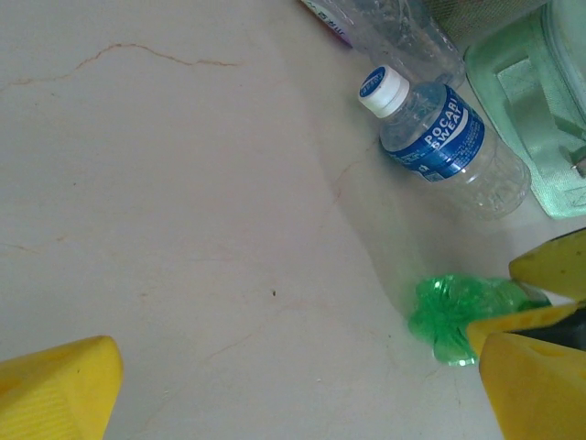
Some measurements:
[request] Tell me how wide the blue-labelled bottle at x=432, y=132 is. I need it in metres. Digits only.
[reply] 0.058
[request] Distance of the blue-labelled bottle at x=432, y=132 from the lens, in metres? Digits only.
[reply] 0.244
